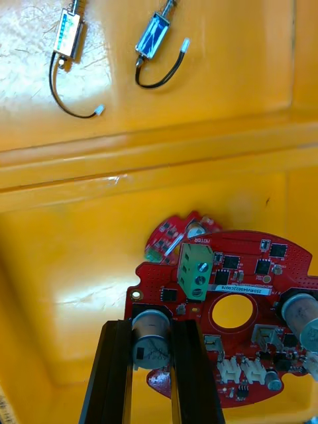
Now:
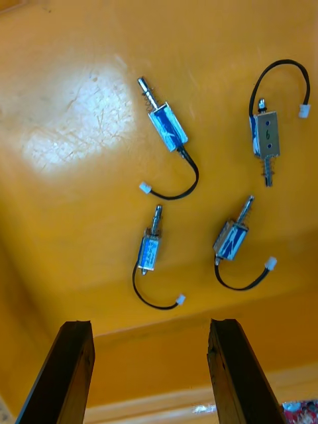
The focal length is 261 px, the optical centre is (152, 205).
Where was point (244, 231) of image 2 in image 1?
[165, 26]
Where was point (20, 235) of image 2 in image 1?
out of view
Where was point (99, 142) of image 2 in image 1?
out of view
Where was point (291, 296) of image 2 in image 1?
[207, 123]
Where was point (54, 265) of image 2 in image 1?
out of view
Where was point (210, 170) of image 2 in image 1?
out of view
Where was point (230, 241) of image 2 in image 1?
[151, 34]
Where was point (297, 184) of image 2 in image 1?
out of view
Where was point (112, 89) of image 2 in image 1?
out of view
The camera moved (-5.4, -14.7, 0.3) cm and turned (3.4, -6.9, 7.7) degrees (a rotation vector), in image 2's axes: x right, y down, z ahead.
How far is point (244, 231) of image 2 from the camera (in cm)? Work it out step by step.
In image 1: (165, 26)
Lens distortion: small
Without the rotation = (165, 26) rotated by (-3.4, 6.9, -7.7) degrees = (173, 44)
Shift in y = 44 - 231 = -187 px
Pixels from centre = 44 - 205 = -161 px
Depth = (focal length * move down - pixels from centre * move ahead) / shift = (261 * (-14.7) - (-161) * 0.3) / (-187) = (-3836.7 - (-48.3)) / (-187) = -3788.4 / (-187) = 20.3 cm
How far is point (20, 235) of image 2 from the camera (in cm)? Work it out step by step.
In image 1: out of view, so can't triangulate
Depth ~ 21.8 cm
